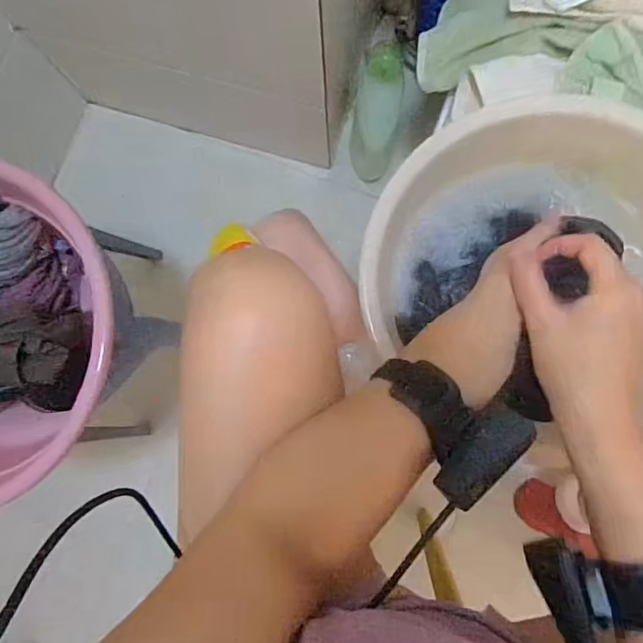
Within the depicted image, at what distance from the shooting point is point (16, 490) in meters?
0.469

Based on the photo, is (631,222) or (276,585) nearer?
(276,585)

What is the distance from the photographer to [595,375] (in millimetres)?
342

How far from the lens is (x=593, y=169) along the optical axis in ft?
1.805

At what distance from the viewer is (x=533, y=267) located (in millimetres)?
372

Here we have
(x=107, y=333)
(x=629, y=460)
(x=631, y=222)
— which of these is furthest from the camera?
(x=631, y=222)

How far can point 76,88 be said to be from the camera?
1.020m

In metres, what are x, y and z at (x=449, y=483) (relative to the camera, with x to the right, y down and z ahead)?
(0.080, 0.104, 0.328)

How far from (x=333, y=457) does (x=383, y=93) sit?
0.707m

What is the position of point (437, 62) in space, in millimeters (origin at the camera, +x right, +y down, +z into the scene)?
(143, -327, 654)

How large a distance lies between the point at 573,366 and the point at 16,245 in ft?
1.731

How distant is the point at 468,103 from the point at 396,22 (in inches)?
16.10

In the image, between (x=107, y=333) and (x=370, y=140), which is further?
(x=370, y=140)

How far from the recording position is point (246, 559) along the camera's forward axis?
0.944 ft

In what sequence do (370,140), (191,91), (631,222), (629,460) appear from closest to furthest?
(629,460)
(631,222)
(370,140)
(191,91)

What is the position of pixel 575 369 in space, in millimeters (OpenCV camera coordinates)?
(166, 33, 347)

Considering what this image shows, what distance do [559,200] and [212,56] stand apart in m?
0.783

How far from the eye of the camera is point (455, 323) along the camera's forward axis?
384mm

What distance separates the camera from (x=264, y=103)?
3.658 ft

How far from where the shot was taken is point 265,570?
0.944ft

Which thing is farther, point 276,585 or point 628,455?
point 628,455

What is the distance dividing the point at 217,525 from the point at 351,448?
105 mm

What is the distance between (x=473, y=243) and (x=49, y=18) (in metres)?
0.888
